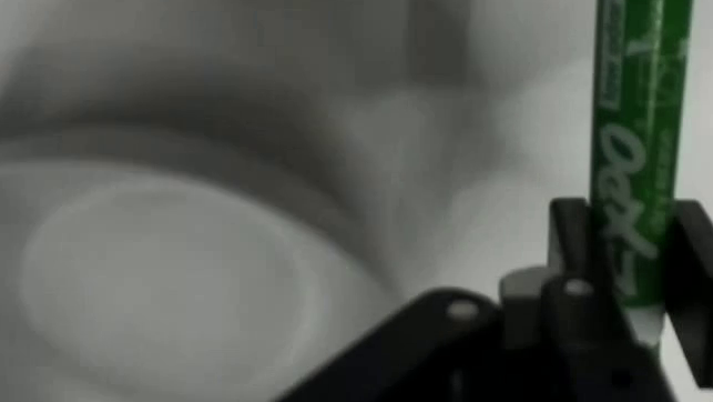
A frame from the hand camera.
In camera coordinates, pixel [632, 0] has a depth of 5.5 inches.
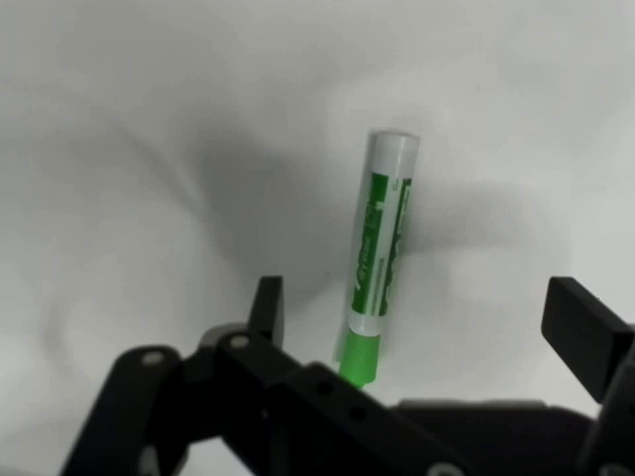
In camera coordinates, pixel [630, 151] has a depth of 7.9 inches.
